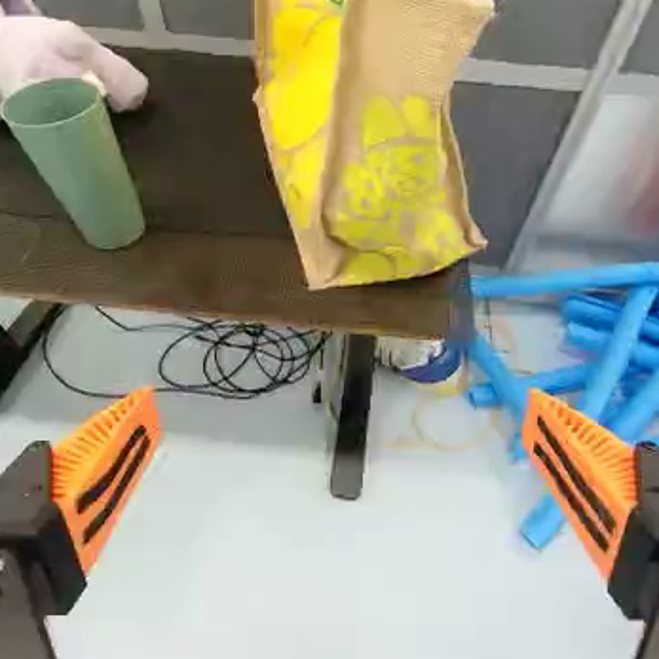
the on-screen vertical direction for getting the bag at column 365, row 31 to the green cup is down
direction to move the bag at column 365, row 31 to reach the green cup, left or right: left
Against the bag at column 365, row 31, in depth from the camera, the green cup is farther.
